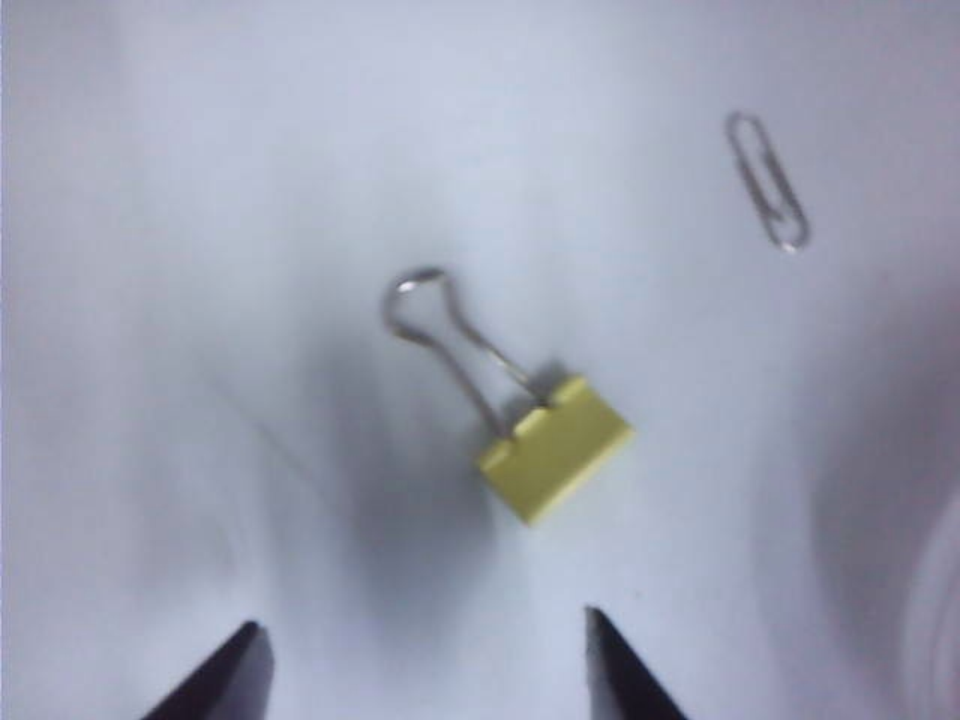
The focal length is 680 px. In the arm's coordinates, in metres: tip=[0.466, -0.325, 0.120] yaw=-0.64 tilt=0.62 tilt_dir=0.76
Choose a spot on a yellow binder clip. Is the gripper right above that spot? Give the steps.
Yellow binder clip: at (542, 458)
Spot straight below the gripper: (421, 587)
Gap right in the image ≈ 0.021 m
Gap up in the image ≈ 0.024 m
Image right, in the arm's axes = (cos(yaw), sin(yaw)) = (cos(-0.64), sin(-0.64)) = (0.802, -0.597)
Image up, in the arm's axes = (-sin(yaw), cos(yaw)) = (0.597, 0.802)
Move = gap right × image right + gap up × image up = 0.021 × (0.802, -0.597) + 0.024 × (0.597, 0.802) = (0.031, 0.007) m
Target = tip + move = (0.466, -0.325) + (0.031, 0.007) = (0.497, -0.318) m
Distance to move = √(0.031² + 0.007²) = 0.032 m
Lined up (within 0.02 m)? 0.032 ≥ 0.02, so no
